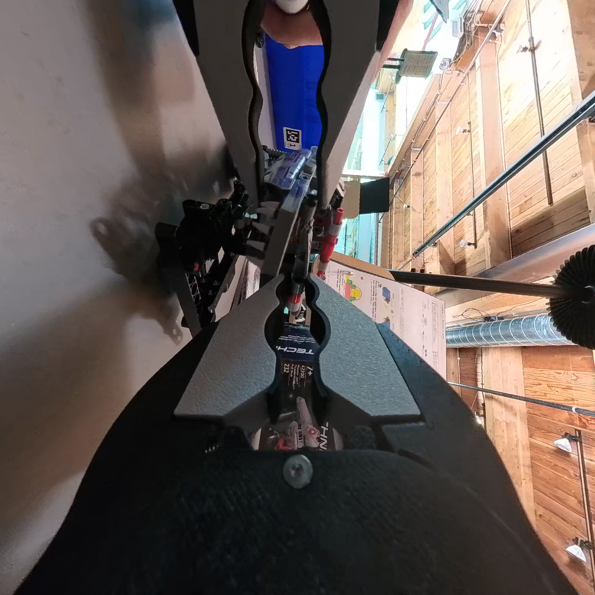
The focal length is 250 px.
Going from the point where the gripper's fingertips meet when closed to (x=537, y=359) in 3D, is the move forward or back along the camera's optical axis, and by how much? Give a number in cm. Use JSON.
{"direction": "forward", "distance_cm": 265.0}

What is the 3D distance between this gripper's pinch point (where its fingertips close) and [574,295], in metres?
1.295

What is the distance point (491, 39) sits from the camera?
13.272 feet

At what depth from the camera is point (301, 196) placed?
0.125m

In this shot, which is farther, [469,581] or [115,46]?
[115,46]

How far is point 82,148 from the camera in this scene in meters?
0.080

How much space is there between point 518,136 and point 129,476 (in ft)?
16.622

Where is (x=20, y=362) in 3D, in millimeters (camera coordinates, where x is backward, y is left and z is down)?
(-68, 76, 18)

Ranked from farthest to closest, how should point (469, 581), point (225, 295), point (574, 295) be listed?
point (574, 295) > point (225, 295) > point (469, 581)

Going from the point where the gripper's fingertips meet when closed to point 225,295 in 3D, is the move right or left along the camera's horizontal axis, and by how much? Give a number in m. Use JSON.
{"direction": "left", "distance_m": 0.067}

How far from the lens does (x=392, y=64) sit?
344.1cm

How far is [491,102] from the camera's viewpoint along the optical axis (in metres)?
3.843

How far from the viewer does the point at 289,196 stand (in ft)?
0.404

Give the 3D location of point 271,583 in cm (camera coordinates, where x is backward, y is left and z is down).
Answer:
(-3.7, 0.4, 4.3)

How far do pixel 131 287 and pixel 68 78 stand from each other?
0.070 metres

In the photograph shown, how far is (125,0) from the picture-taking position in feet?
0.300

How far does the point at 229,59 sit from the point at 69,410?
14.7 cm

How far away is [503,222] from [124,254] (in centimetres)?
451.2

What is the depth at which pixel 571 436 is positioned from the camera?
7.590ft

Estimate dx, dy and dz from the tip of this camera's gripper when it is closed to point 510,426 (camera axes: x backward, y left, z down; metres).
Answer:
(-2.710, -2.440, 1.498)

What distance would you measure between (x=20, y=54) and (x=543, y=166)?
4.460 meters

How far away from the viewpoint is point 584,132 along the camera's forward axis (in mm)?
2307

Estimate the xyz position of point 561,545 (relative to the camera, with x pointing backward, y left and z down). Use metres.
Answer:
(-2.408, -2.545, 2.390)

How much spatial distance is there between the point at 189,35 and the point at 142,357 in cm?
13.9

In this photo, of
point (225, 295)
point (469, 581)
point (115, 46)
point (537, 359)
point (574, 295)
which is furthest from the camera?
point (537, 359)

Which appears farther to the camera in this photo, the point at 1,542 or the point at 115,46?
the point at 115,46

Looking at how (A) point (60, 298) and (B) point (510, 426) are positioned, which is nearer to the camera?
(A) point (60, 298)
